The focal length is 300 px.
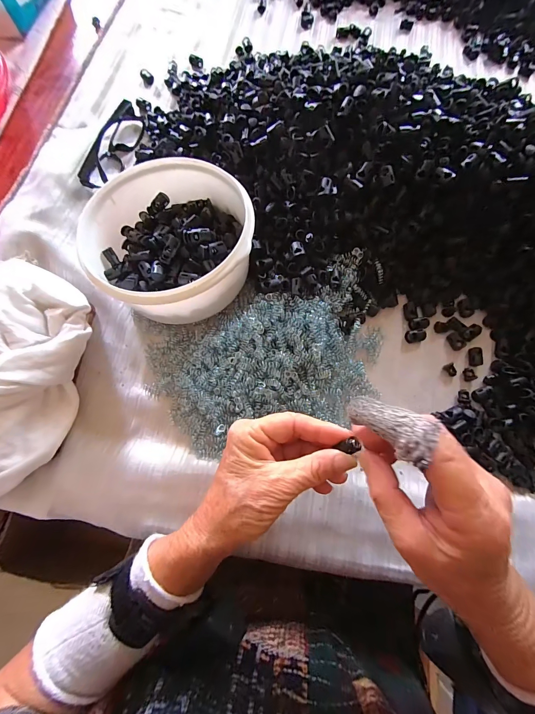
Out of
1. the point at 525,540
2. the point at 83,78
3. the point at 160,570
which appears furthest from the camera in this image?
the point at 83,78

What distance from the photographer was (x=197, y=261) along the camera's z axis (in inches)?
11.67

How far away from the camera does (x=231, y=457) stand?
21.4 centimetres

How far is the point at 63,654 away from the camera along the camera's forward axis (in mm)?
204

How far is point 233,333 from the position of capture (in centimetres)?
31.0

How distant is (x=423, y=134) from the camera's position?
0.30 metres

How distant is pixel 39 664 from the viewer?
0.20 metres

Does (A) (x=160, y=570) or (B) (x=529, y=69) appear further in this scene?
(B) (x=529, y=69)

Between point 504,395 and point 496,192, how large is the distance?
8.16 inches

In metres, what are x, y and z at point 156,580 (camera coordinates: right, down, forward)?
(-0.074, 0.150, 0.202)

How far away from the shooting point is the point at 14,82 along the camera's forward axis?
0.43 meters

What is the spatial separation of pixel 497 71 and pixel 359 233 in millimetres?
427

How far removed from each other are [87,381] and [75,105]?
0.41 metres

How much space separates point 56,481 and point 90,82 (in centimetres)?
55.1

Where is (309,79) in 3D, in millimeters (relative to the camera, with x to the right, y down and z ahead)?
(45, -300, 326)

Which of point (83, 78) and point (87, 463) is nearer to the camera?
point (87, 463)

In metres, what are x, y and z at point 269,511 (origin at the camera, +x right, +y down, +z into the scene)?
(0.001, 0.102, 0.198)

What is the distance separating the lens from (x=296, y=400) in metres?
0.30

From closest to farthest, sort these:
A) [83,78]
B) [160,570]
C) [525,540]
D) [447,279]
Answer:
[160,570] < [525,540] < [447,279] < [83,78]

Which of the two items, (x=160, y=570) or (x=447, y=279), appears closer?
(x=160, y=570)

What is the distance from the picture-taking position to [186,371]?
1.001ft

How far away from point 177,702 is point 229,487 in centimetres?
14.4

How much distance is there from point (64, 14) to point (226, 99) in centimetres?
43.4
